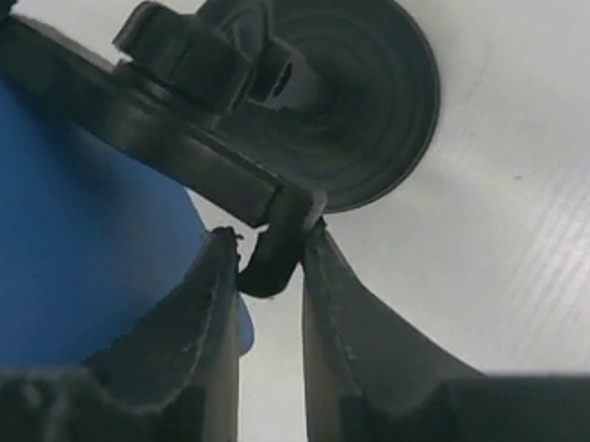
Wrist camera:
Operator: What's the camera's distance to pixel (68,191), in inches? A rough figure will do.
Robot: 5 inches.
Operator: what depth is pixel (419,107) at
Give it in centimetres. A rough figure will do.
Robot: 32 centimetres.
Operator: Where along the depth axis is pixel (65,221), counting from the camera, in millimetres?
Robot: 126 millimetres.
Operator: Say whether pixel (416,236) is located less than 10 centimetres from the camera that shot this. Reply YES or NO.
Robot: NO.
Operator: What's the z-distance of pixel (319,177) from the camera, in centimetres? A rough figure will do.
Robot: 33 centimetres.
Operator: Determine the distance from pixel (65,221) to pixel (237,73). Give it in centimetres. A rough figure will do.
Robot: 4 centimetres.
